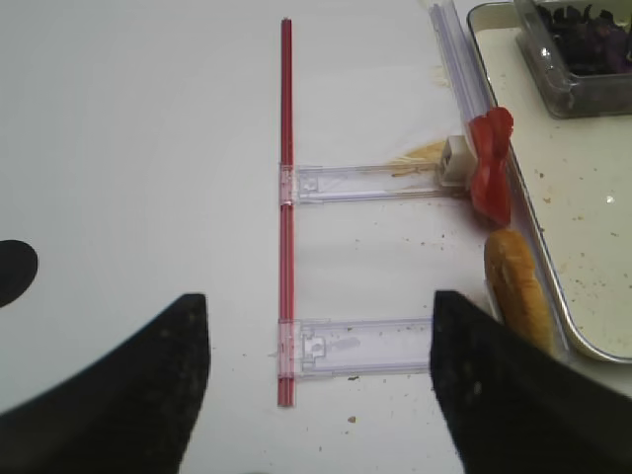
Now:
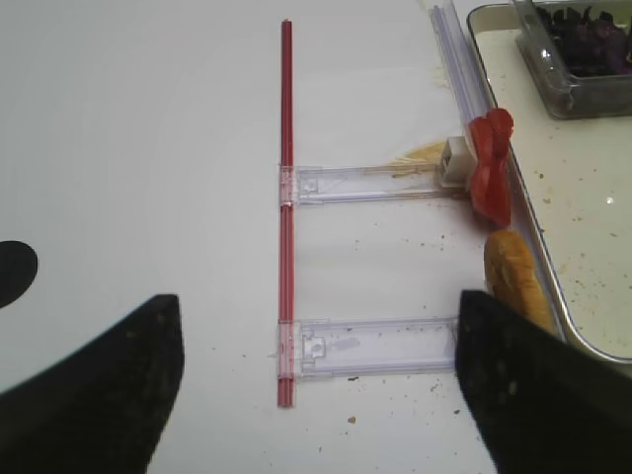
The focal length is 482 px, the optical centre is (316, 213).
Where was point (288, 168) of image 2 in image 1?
[288, 167]
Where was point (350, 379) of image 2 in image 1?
[350, 379]
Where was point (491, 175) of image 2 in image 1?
[491, 174]
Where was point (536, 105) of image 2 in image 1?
[536, 103]
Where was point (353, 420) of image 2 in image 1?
[353, 419]
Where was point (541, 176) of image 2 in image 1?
[541, 175]
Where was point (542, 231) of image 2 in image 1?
[542, 230]
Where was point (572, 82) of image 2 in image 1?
[572, 81]
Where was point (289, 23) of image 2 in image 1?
[289, 21]
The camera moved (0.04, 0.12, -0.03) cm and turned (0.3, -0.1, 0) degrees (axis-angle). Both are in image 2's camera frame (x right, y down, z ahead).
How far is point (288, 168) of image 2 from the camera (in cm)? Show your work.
Match in image 1: (288, 167)
Lens distortion: small
Corrected for the turn = (288, 167) rotated by (-0.3, 0.1, 0) degrees = (289, 170)
Disparity in y = 170 - 168 = 2 px, too small to triangulate
Depth by eye ≈ 41.7 cm
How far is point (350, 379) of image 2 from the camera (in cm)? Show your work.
Match in image 1: (350, 379)
Lens distortion: small
Corrected for the turn = (350, 379) rotated by (-0.3, 0.1, 0) degrees = (351, 382)
Disparity in y = 382 - 379 = 3 px, too small to triangulate
Depth by eye ≈ 31.9 cm
